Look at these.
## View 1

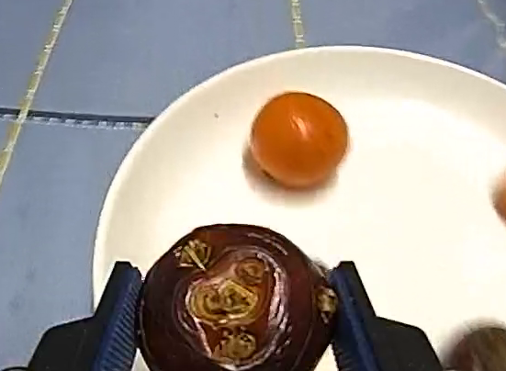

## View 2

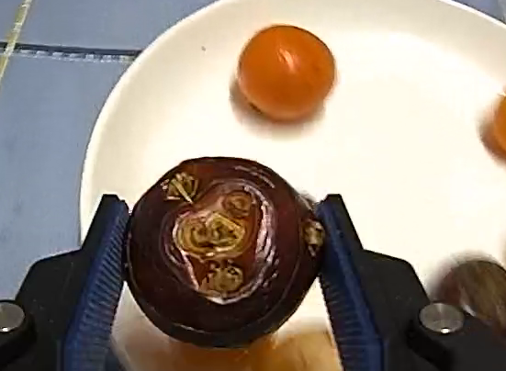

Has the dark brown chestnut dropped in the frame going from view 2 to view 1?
Yes

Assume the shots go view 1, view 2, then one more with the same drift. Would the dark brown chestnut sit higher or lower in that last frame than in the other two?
Higher

